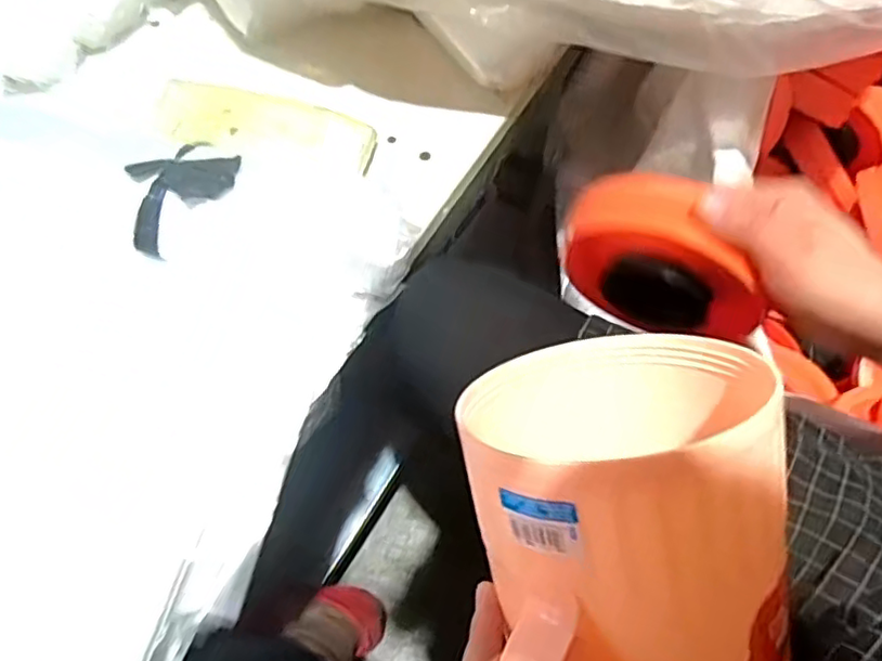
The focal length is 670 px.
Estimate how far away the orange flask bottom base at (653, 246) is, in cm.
39.5
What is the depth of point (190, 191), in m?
0.459
